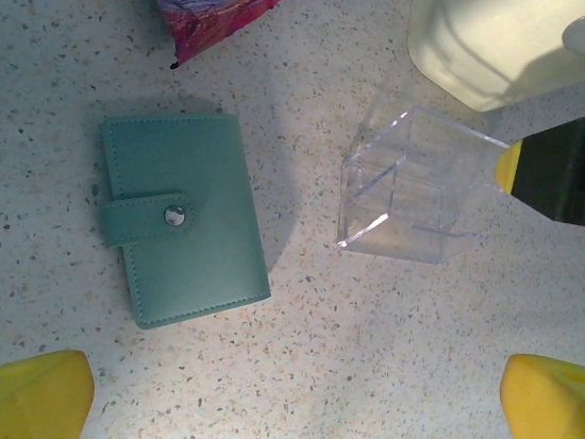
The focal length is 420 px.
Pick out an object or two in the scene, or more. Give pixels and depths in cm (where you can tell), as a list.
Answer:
- clear box (405, 187)
- card holder (183, 219): 20.3 cm
- pale block (513, 33): 28.8 cm

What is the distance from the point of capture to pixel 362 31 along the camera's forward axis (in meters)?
0.32

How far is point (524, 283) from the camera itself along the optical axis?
40.1 cm

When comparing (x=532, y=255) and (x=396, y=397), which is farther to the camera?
(x=532, y=255)

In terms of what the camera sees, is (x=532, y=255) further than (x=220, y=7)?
Yes

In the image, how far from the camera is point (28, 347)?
0.18 m

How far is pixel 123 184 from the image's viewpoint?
0.20 metres

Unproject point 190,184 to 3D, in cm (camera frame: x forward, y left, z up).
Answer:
(21.1, 5.2, 1.8)

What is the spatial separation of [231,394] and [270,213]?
0.11 metres

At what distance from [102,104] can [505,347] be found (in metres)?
0.38

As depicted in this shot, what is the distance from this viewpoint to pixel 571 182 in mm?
229

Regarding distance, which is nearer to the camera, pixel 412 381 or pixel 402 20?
pixel 412 381

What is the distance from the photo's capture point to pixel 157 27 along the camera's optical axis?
0.766 ft

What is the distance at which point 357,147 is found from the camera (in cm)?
30.4

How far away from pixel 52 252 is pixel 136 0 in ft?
0.47

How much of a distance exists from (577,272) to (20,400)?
532mm

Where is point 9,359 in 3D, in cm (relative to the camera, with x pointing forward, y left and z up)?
(18.0, 12.5, -6.2)

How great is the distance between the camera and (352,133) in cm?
30.3
